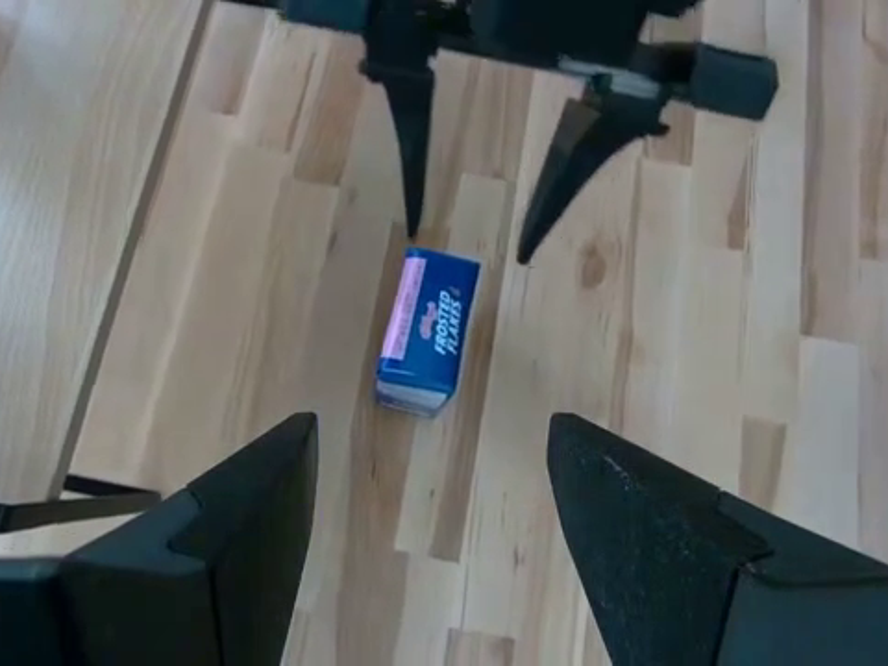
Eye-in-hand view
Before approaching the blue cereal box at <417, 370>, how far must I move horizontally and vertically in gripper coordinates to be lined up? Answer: Right: 4 mm, then down: 62 mm.
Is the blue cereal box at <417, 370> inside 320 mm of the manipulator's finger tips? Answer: Yes.
